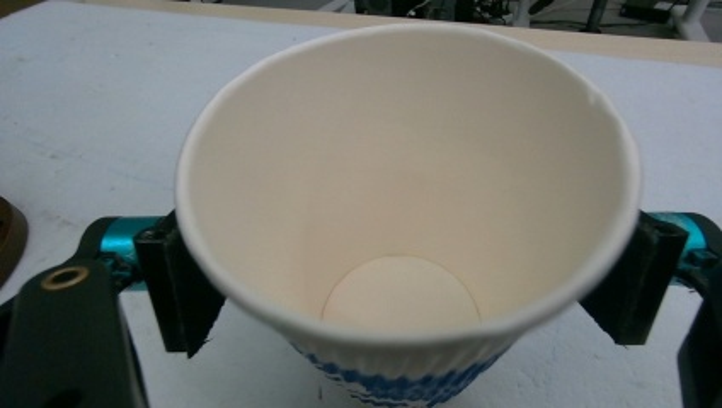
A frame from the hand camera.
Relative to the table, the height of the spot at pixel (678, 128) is 0 mm.
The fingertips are 43 mm off the table.
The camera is 130 mm above the table.
